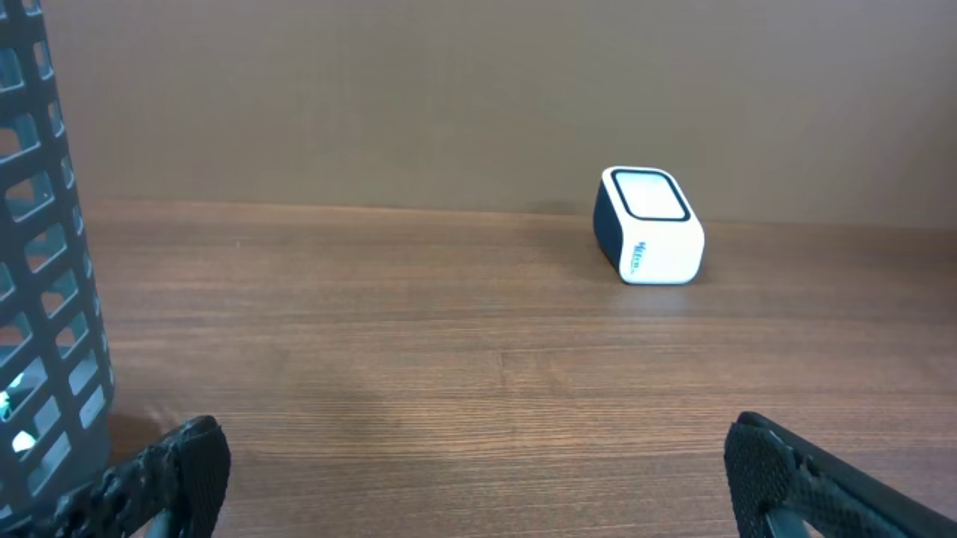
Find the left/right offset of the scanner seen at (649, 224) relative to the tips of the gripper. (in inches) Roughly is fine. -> 7 inches to the right, more or less.
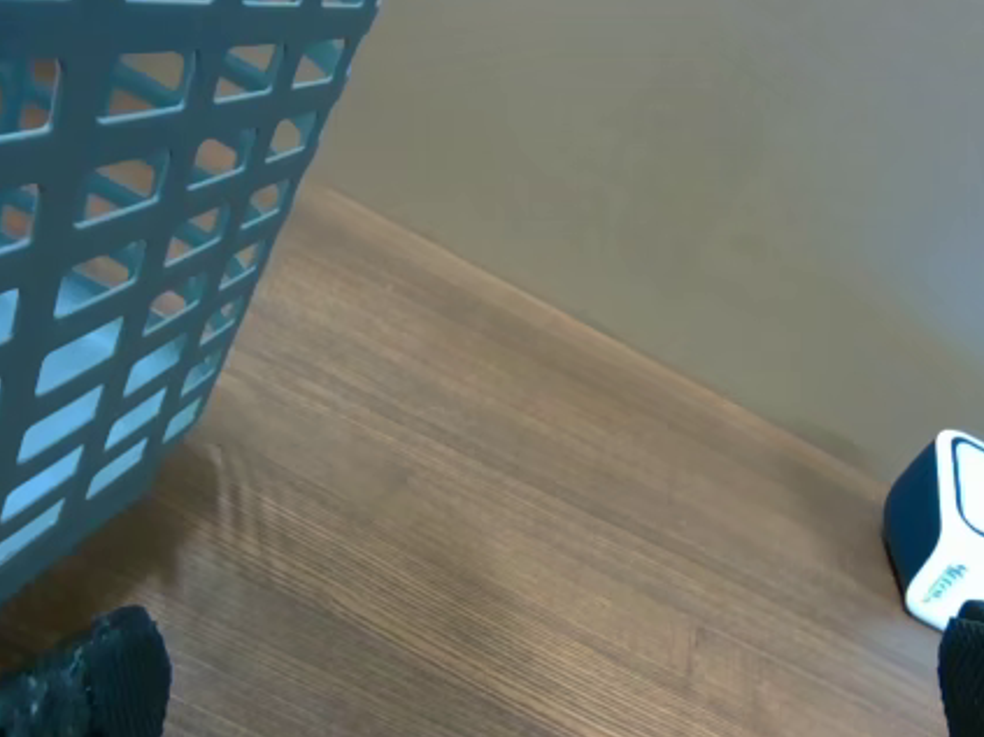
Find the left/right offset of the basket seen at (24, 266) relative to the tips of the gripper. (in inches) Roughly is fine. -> 4 inches to the left, more or less.
